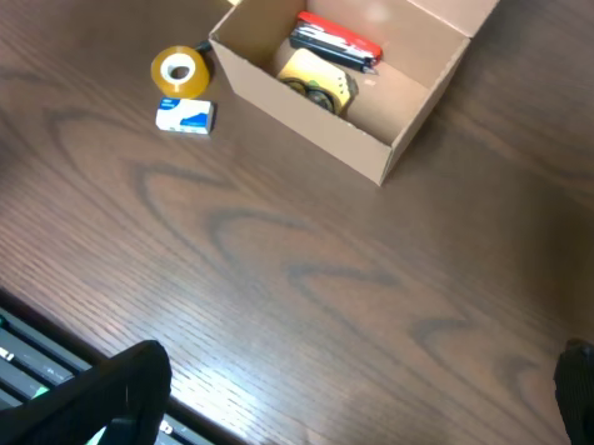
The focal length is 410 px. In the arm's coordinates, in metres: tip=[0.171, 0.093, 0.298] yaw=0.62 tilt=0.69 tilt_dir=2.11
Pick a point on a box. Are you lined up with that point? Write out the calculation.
Box: pixel (423, 30)
Spot straight below the gripper: (337, 339)
Error right in the image: about 0.075 m
Error up in the image: about 0.286 m
Image right, in the arm's axes = (cos(yaw), sin(yaw)) = (cos(0.62), sin(0.62)) = (0.814, 0.581)
Image up, in the arm's axes = (-sin(yaw), cos(yaw)) = (-0.581, 0.814)
Move = error right * image right + error up * image up = 0.075 * (0.814, 0.581) + 0.286 * (-0.581, 0.814) = (-0.105, 0.276) m
Target = tip + move = (0.171, 0.093) + (-0.105, 0.276) = (0.066, 0.369) m
Distance to move = sqrt((-0.105)^2 + 0.276^2) = 0.295 m
Lined up (within 0.02 m)? 0.295 >= 0.02, so no
